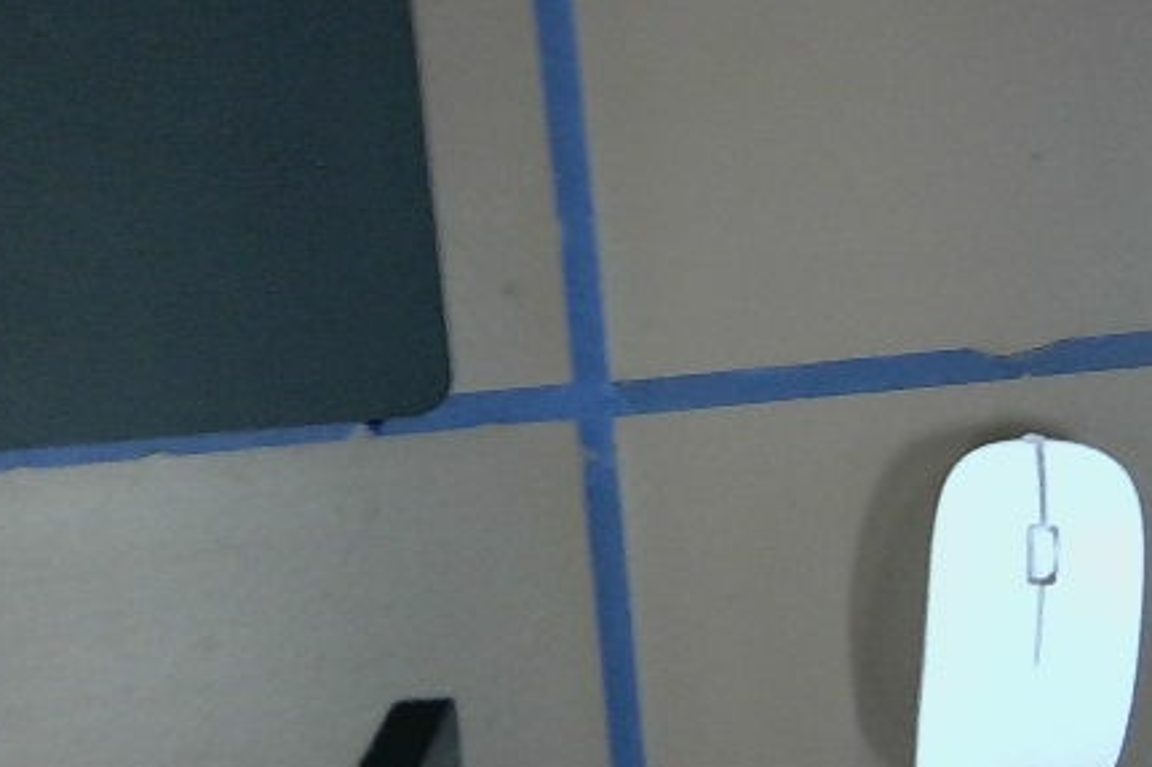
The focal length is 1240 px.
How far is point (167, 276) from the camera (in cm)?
32.0
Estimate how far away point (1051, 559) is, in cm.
32.5
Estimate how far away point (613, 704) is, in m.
0.35
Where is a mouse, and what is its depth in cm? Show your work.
Location: (1033, 621)
Edge pixels: (924, 619), (1140, 636)
Apparent size = √((1140 - 924)² + (636 - 619)²) = 217 px
Actual size ≈ 5.8 cm
Depth = focal length · actual size / apparent size = 1240 · 5.8 / 217 = 33.1 cm
